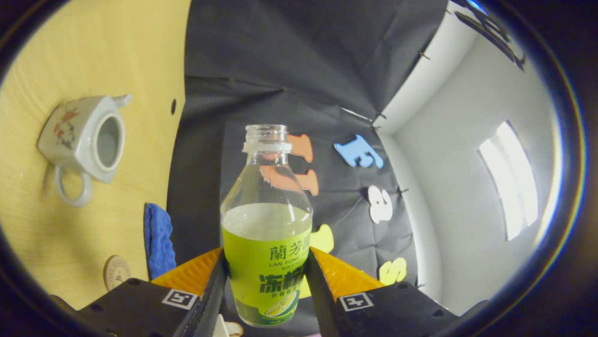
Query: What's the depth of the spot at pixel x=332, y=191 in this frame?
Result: About 93.6 centimetres.
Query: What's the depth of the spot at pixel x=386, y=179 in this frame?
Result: About 128.7 centimetres.
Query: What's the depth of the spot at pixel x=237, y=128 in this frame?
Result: About 82.0 centimetres.
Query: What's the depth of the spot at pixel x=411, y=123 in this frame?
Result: About 246.3 centimetres.
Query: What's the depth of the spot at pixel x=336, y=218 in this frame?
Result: About 85.5 centimetres.
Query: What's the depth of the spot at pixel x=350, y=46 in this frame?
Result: About 98.6 centimetres.
